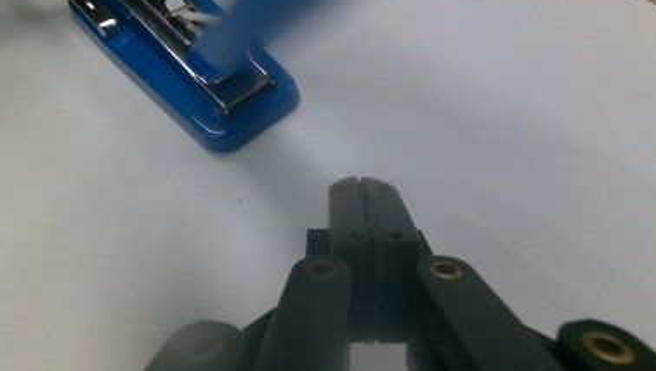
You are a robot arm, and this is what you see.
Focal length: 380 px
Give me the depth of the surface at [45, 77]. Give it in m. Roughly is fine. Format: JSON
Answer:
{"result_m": 0.18}
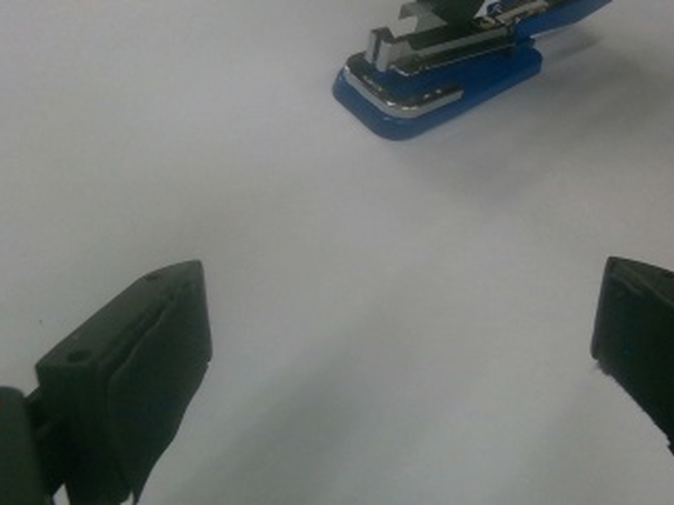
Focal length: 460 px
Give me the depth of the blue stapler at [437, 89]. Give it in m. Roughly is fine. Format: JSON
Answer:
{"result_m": 0.24}
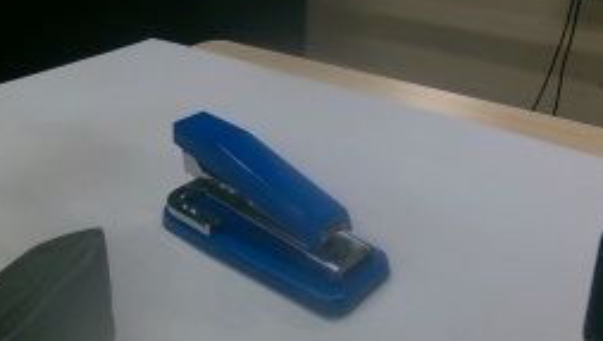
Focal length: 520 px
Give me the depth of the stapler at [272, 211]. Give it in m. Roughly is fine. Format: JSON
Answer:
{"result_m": 0.25}
